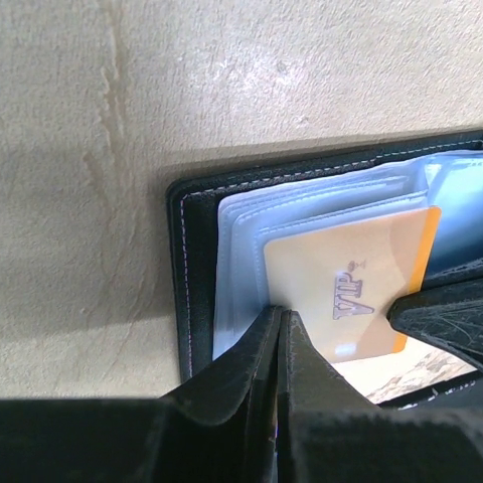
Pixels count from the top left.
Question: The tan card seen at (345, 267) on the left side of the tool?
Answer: no

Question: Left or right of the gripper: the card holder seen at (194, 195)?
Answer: left

